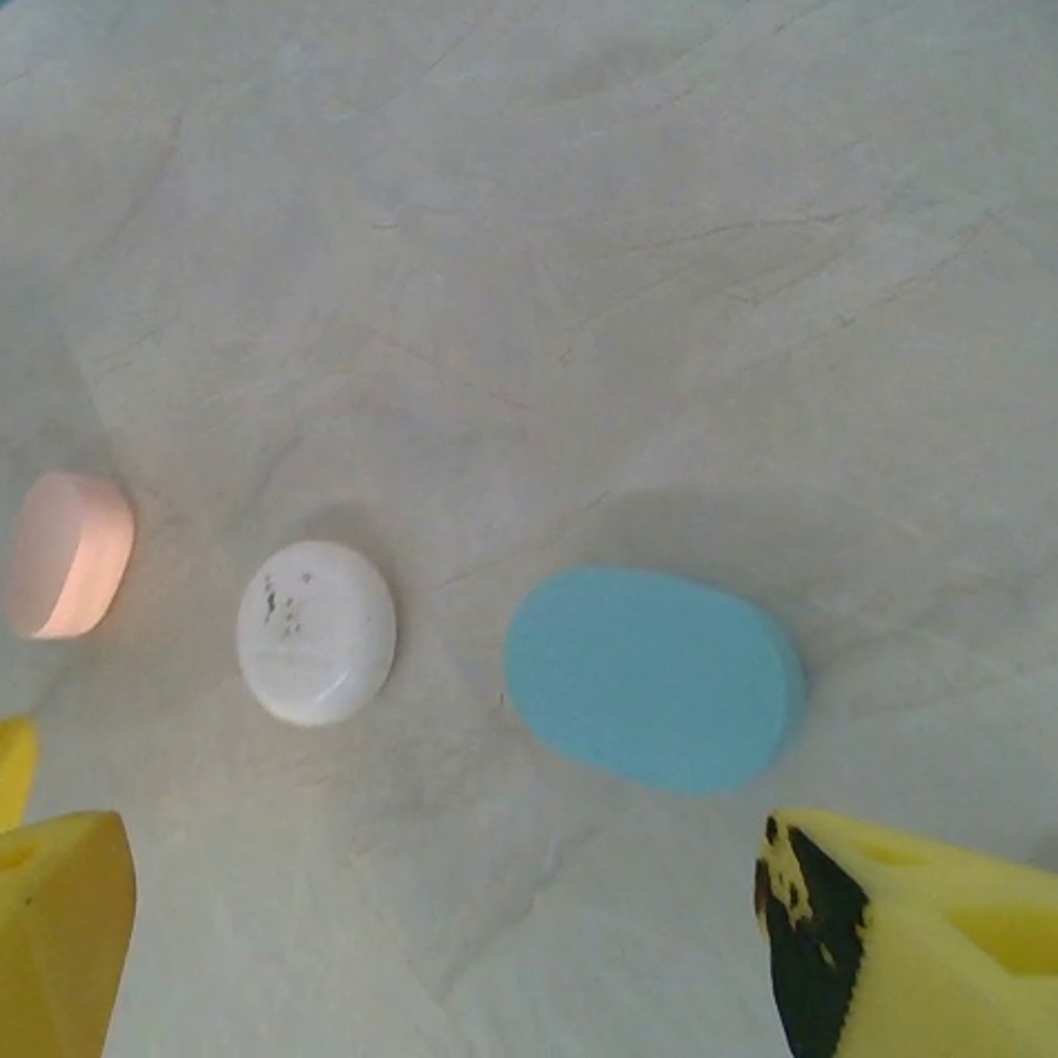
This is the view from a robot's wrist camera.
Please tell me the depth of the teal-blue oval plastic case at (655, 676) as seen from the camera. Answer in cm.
16.9 centimeters

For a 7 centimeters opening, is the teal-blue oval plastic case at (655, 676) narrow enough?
yes

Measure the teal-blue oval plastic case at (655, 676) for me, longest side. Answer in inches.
2.3 inches

